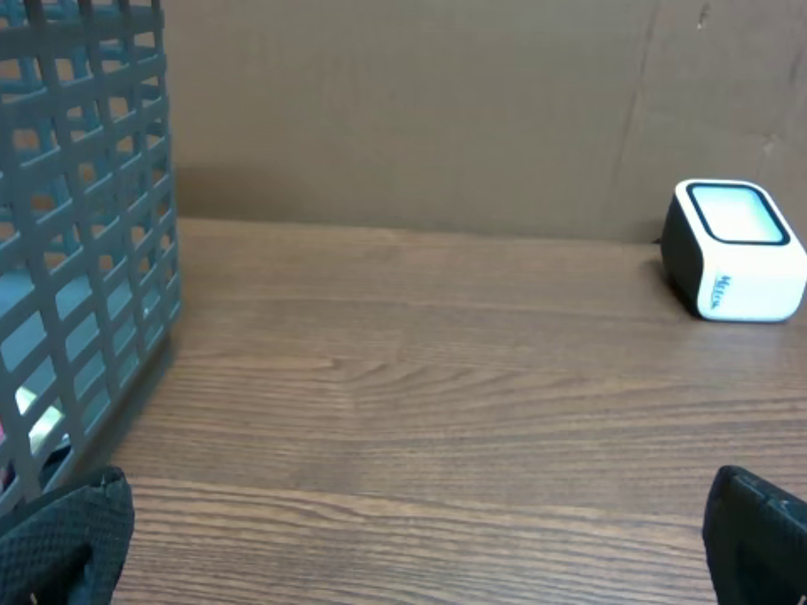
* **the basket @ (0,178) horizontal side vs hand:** Left.
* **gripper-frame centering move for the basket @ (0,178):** Left 133 mm, then up 31 mm.
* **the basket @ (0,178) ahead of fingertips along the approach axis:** 106 mm.
